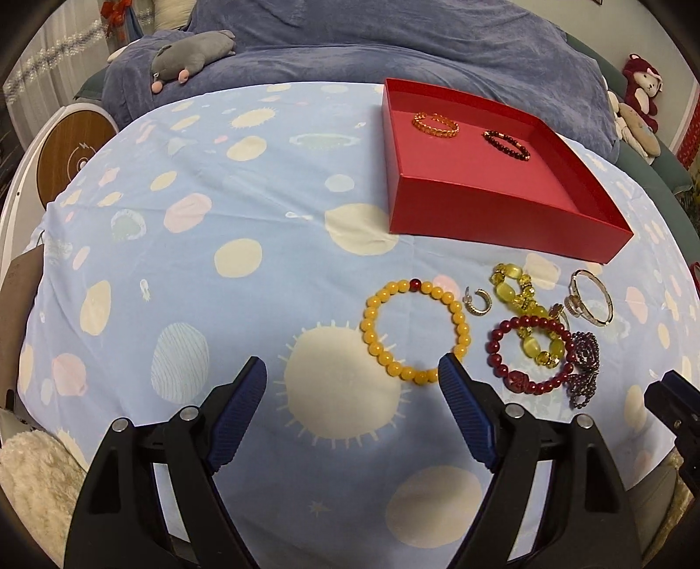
Tell me the distance between the camera and point (470, 268).
[A] 0.17 meters [B] 0.54 meters [C] 0.10 meters [D] 0.30 meters
A
Tell me which of point (195, 229) and point (455, 491) sits nearer to the lens.
[A] point (455, 491) [B] point (195, 229)
A
Which of the two, point (284, 157) or point (463, 242), is further from the camera?
[A] point (463, 242) [B] point (284, 157)
B
Estimate, in the real 3D scene, the distance from point (307, 54) to point (455, 491).
[A] 1.16 meters [B] 2.51 meters [C] 0.54 meters [D] 5.42 meters
A
Report the depth value at point (353, 275).
[A] 0.10 meters [B] 0.16 meters
B
